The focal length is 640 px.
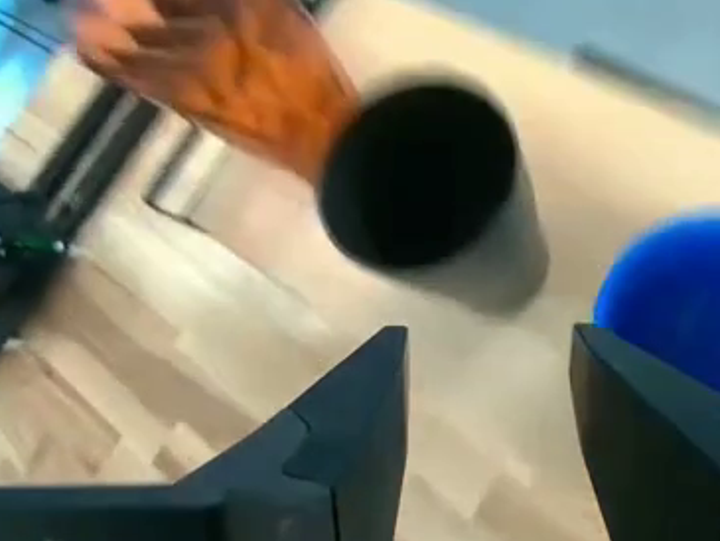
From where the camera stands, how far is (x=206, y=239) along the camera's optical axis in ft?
2.02

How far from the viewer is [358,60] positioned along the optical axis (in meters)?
0.41

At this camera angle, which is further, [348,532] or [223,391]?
[223,391]

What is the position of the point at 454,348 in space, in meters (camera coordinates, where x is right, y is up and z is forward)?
(0.051, -0.041, 0.341)

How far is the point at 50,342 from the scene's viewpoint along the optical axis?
0.66m

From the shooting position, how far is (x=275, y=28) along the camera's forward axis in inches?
10.77

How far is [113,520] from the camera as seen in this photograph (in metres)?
0.04

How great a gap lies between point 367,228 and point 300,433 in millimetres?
193

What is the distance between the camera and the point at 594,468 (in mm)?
93

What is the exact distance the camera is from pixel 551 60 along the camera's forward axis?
35.2 cm

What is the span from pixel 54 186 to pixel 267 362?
0.32 meters

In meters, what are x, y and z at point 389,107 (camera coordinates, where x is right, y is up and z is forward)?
(0.012, 0.063, 0.245)

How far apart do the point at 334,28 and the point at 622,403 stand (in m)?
0.39

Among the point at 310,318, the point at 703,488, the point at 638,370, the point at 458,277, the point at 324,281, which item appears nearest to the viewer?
the point at 703,488

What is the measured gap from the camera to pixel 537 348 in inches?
12.69

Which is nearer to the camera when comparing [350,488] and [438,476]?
[350,488]

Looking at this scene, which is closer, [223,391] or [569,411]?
[569,411]

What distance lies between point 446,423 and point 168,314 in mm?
281

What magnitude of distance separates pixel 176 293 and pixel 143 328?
45 mm

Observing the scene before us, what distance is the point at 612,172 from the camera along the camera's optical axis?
1.066ft

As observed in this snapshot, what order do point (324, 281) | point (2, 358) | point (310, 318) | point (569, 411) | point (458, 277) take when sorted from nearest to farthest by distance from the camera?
point (458, 277) → point (569, 411) → point (324, 281) → point (310, 318) → point (2, 358)

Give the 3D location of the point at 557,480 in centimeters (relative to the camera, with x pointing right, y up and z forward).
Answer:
(9.5, -10.1, 30.4)

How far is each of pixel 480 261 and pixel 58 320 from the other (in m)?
0.55
